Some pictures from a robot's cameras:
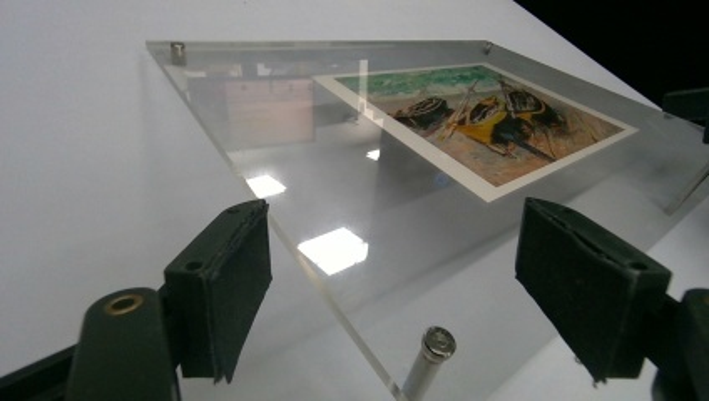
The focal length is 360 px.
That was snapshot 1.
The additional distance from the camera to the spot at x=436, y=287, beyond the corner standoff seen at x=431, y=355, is 100 millimeters.
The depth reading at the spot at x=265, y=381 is 127 millimeters.
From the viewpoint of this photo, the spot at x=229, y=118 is 198 millimeters away.
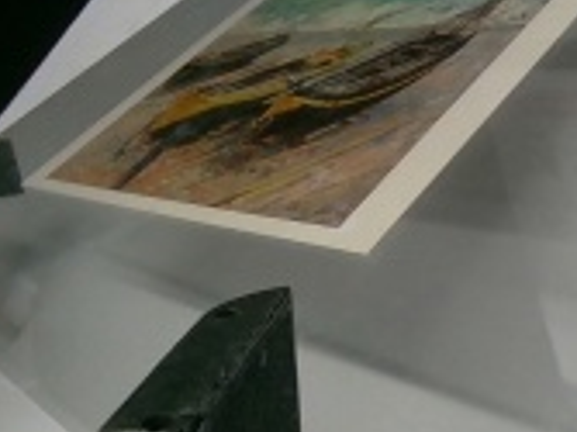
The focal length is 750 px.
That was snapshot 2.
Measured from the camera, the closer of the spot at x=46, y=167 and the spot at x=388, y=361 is the spot at x=388, y=361.
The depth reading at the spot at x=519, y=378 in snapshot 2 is 160 millimeters.
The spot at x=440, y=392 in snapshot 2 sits 173 millimeters from the camera.
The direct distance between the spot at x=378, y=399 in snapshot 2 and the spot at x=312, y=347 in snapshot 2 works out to 30 millimeters.
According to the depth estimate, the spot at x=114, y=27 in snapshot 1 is 225 millimeters from the camera.
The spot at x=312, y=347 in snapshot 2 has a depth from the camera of 207 millimeters.
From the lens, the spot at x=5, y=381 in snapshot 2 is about 332 millimeters away.
